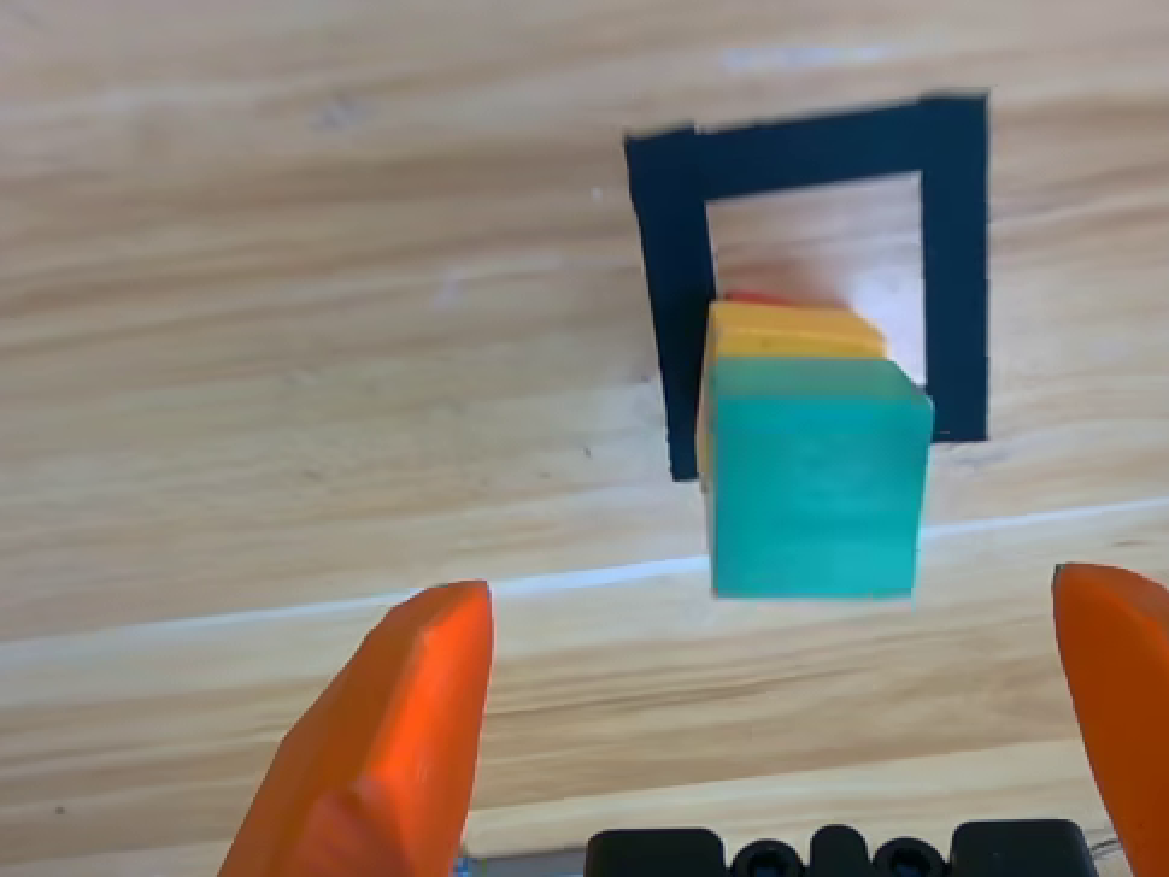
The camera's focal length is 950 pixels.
> What's the grasp width for the teal-green cube?
Probably around 4.1 cm.
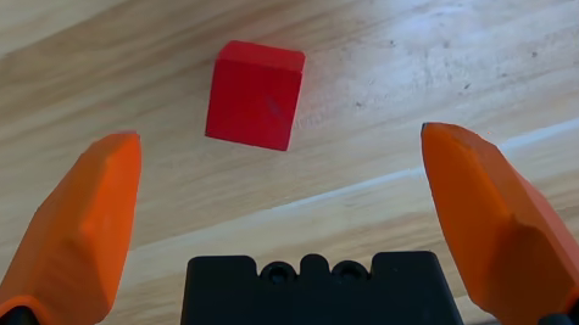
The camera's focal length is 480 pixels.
> What's the grasp width for the red cube?
Probably around 3.8 cm.
